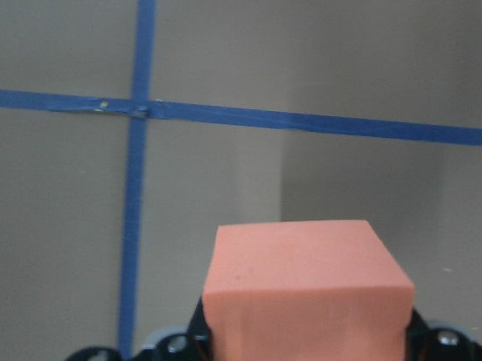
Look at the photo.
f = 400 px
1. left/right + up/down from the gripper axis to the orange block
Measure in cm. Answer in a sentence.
The alignment correction needed for the orange block in the gripper's own frame is 0.1 centimeters right and 2.3 centimeters up.
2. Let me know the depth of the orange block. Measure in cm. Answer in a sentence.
The orange block lies at roughly 11.6 centimeters from the camera.
